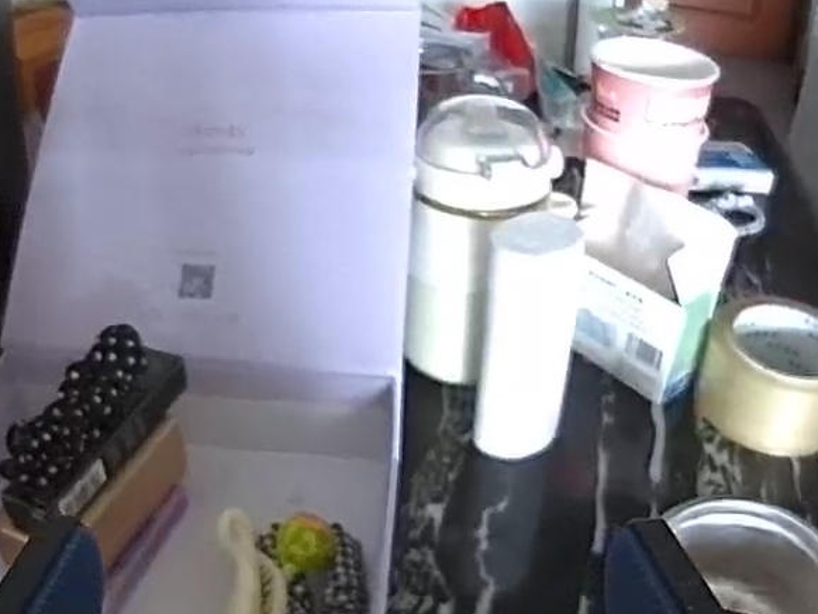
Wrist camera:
A crop window starts centred on the image; to bring it closer to the white box at 658,258, should it slide left or right?
(a) right
(b) left
Answer:
a
To push the white box at 658,258 aside, should the gripper travel along the left or right part of the frame?
(a) right
(b) left
Answer:
a
Is a small leftward camera yaw a good way to centre the white cylinder at 532,252?
(a) no
(b) yes
Answer:
a
